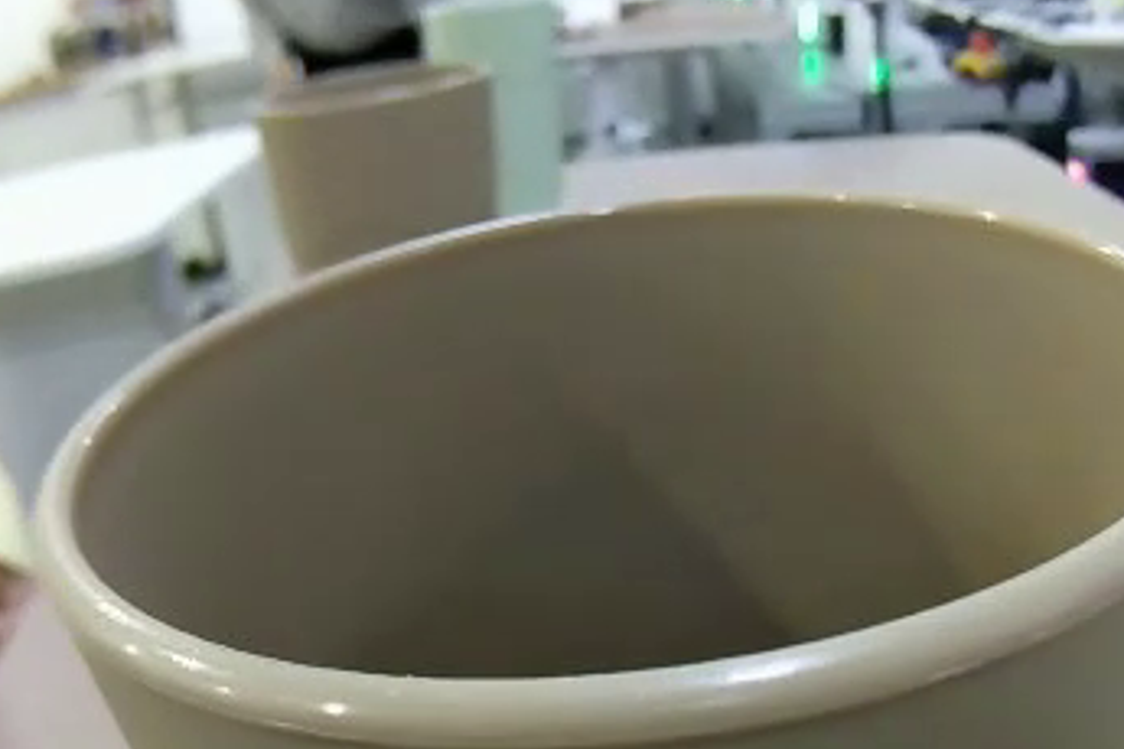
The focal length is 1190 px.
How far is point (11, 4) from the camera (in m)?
3.595
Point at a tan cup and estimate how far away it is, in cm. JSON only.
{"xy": [379, 151], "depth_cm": 36.6}
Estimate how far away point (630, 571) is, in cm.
13.4
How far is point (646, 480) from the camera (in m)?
0.130
